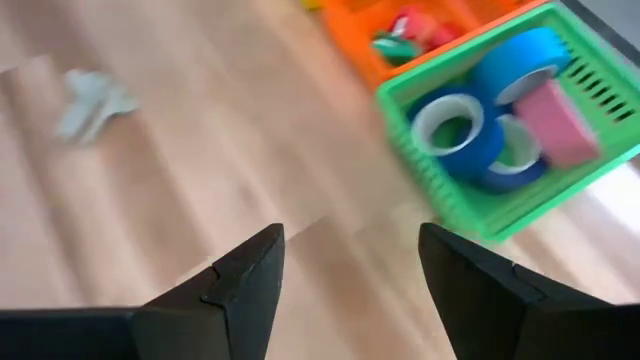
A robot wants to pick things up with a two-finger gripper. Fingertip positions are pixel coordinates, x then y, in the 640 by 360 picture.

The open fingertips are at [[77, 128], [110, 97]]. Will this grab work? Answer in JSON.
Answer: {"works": false, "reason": "too_narrow"}

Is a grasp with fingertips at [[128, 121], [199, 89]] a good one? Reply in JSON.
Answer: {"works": false, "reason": "misses"}

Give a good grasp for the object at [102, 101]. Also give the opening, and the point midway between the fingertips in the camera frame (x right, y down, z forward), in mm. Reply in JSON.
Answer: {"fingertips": [[60, 142], [125, 85]], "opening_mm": 64, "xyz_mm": [-180, -52, 247]}

